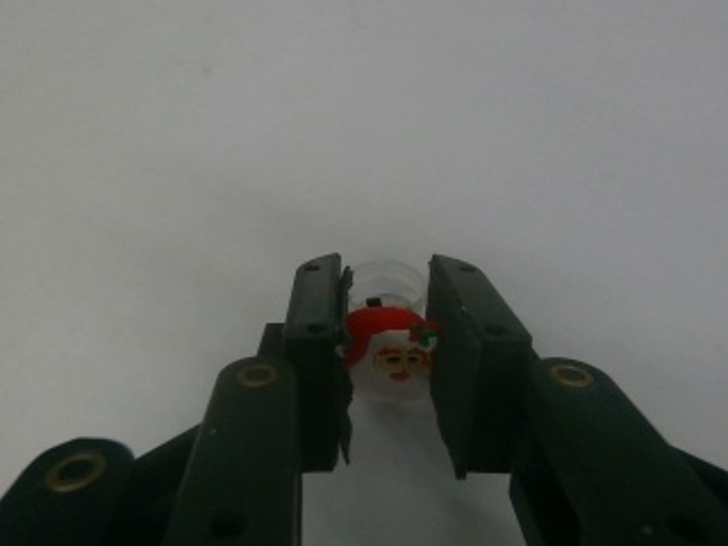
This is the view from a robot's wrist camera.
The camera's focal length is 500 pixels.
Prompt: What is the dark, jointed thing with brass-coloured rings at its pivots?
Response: It is a robotic gripper.

Prompt: Say the depth of the surface at column 519, row 492. Say it as you would aloud.
Response: seven centimetres

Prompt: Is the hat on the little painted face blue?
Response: No, the hat on the painted face is red.

Prompt: I wonder if the surface at column 720, row 351 is further away from the camera than the Santa bead @ column 390, row 346.
Response: yes

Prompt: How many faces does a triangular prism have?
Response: A triangular prism has five faces.

Prompt: which of the surface at column 692, row 171 and the surface at column 387, row 390 does the camera see from farther away
Response: the surface at column 692, row 171

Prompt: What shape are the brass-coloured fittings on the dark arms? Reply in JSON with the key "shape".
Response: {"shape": "ring"}

